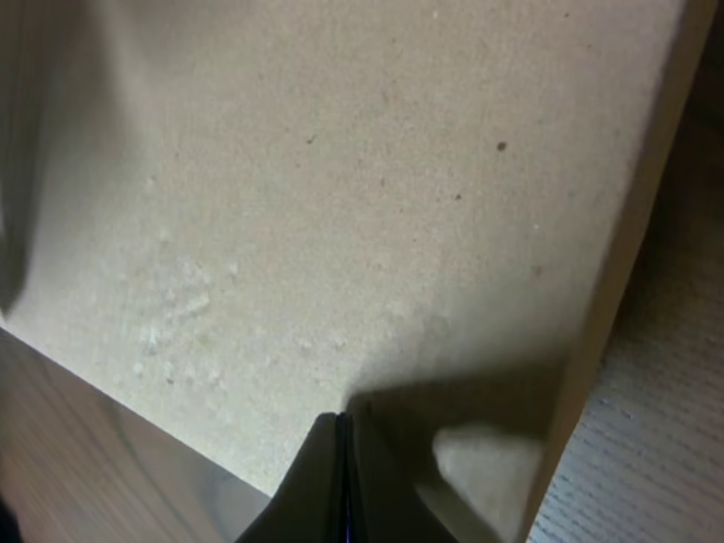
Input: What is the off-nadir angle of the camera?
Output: 28°
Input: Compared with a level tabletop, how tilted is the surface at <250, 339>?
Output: 5°
